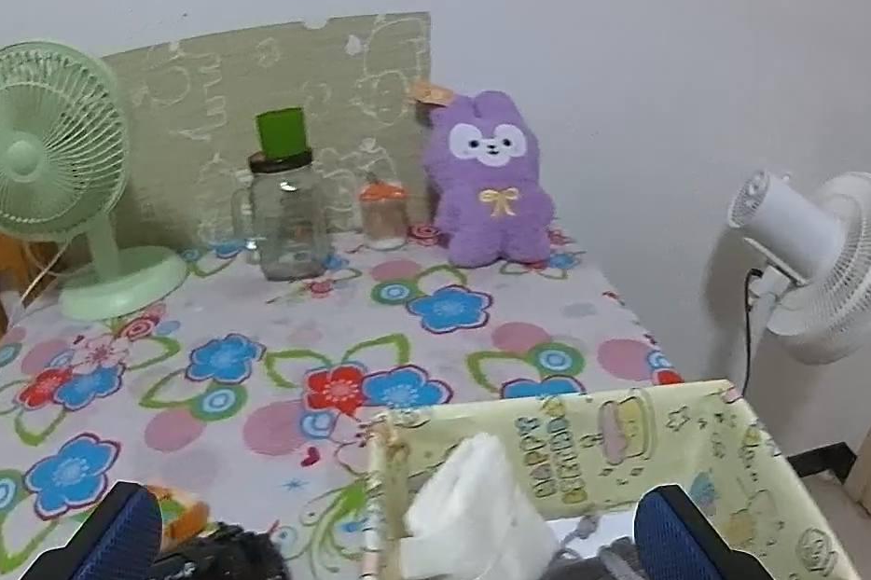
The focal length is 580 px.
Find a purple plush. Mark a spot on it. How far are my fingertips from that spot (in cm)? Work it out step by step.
Where the fingertips would meet: at (401, 484), depth ≈ 12.9 cm
Purple plush: at (481, 156), depth ≈ 61.7 cm
Ahead = object depth − fingertip depth = 61.7 − 12.9 = 48.8 cm
Right of the fingertips ≈ 9.4 cm
Down from the fingertips ≈ -22.5 cm
Total distance = √(ahead² + right² + down²) = √(48.8² + 9.4² + (-22.5)²) = 54.6 cm
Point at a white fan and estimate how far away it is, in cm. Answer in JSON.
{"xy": [838, 248], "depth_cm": 58.6}
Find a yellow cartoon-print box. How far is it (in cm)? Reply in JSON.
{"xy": [585, 450], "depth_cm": 28.3}
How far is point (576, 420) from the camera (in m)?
0.275
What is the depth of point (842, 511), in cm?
104.4
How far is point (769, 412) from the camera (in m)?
1.006
